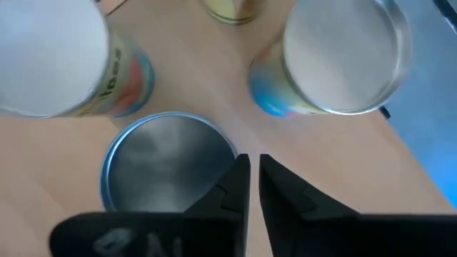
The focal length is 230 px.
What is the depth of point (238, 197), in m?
0.07
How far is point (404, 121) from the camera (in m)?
1.29
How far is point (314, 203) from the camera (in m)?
0.06
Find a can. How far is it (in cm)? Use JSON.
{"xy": [233, 11], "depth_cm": 18.7}
